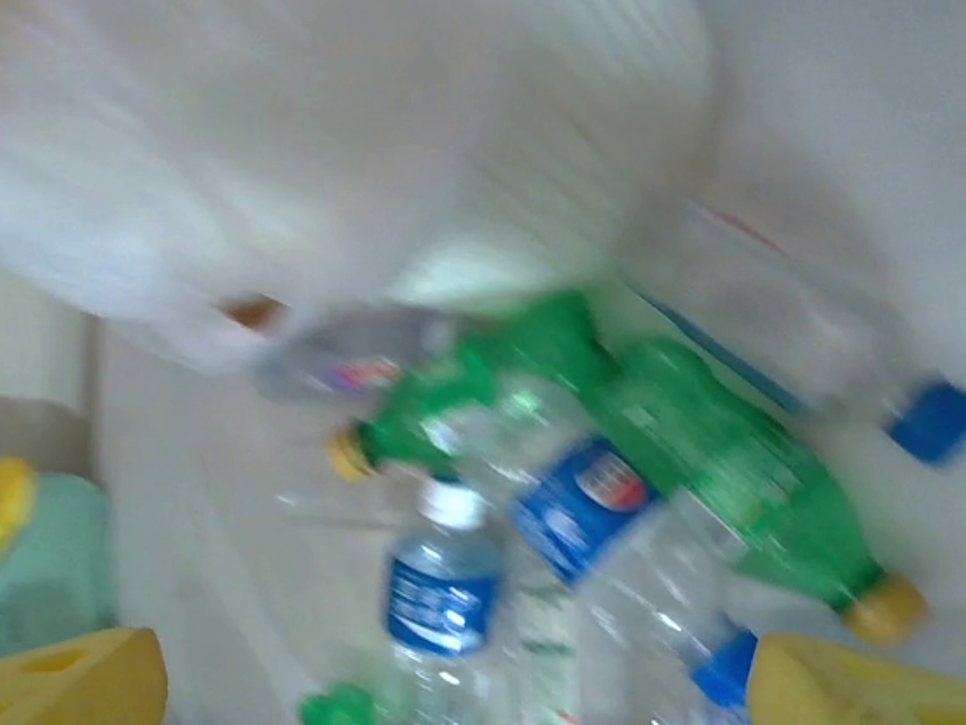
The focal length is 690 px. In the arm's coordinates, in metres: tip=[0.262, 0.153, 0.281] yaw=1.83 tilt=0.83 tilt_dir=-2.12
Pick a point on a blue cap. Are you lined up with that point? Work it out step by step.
Blue cap: pixel (945, 414)
Spot straight below the gripper: (790, 549)
Error right in the picture: about 0.053 m
Error up in the picture: about 0.052 m
Picture right, in the arm's axes = (cos(yaw), sin(yaw)) = (cos(1.83), sin(1.83)) = (-0.256, 0.967)
Picture up, in the arm's axes = (-sin(yaw), cos(yaw)) = (-0.967, -0.256)
Move = error right * picture right + error up * picture up = 0.053 * (-0.256, 0.967) + 0.052 * (-0.967, -0.256) = (-0.064, 0.038) m
Goal = tip + move = (0.262, 0.153) + (-0.064, 0.038) = (0.198, 0.191) m
Distance to move = sqrt((-0.064)^2 + 0.038^2) = 0.074 m
Lined up (within 0.02 m)? 0.074 >= 0.02, so no
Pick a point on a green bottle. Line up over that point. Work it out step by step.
Green bottle: pixel (421, 420)
Spot straight below the gripper: (790, 549)
Error right in the picture: about -0.165 m
Error up in the picture: about 0.058 m
Picture right, in the arm's axes = (cos(yaw), sin(yaw)) = (cos(1.83), sin(1.83)) = (-0.256, 0.967)
Picture up, in the arm's axes = (-sin(yaw), cos(yaw)) = (-0.967, -0.256)
Move = error right * picture right + error up * picture up = -0.165 * (-0.256, 0.967) + 0.058 * (-0.967, -0.256) = (-0.014, -0.174) m
Goal = tip + move = (0.262, 0.153) + (-0.014, -0.174) = (0.248, -0.021) m
Distance to move = sqrt((-0.014)^2 + (-0.174)^2) = 0.175 m
Lined up before the move (within 0.02 m)? 0.175 >= 0.02, so no
